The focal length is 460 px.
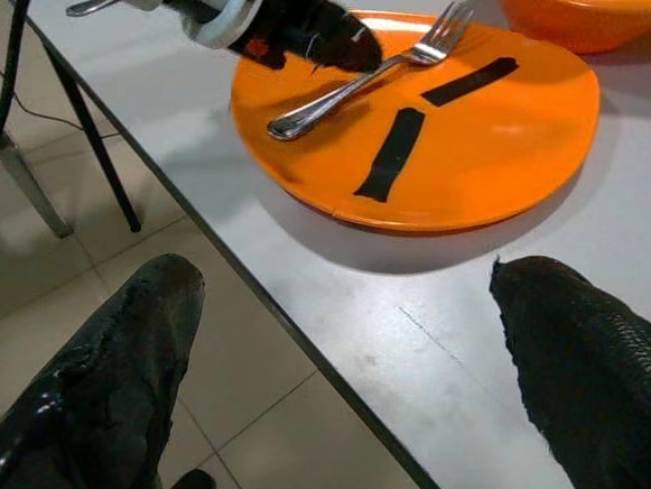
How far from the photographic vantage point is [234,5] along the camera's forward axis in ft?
0.649

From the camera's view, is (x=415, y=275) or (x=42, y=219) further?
(x=42, y=219)

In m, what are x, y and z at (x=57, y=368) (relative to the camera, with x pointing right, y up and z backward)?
(-0.035, -0.016, -0.060)

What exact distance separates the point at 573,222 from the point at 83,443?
23.2cm

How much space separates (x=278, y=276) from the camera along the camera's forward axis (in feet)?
0.700

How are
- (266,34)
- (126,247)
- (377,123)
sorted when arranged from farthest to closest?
(126,247) → (377,123) → (266,34)

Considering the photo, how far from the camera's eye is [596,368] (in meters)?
0.067

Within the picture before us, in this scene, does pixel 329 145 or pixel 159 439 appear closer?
pixel 159 439

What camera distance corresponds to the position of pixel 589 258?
215mm

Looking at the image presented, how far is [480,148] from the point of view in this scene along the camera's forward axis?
259 millimetres

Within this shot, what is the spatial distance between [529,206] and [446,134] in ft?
0.232

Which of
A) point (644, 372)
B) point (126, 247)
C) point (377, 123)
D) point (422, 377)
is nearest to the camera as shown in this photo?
point (644, 372)

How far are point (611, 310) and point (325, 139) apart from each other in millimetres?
213

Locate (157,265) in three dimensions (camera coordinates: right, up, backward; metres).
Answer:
(-0.032, -0.004, -0.087)

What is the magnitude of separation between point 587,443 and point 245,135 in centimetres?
21.8

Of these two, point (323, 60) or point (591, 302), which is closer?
point (591, 302)

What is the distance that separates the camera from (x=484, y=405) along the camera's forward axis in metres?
0.176

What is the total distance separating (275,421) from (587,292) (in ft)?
2.736

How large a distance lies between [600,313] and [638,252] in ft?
0.592

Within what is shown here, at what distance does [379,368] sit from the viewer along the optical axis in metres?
0.186

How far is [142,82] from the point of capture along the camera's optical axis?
310 mm

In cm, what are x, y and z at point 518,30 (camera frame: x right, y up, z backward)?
(14.0, 15.5, -32.8)

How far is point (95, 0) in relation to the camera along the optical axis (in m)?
0.382
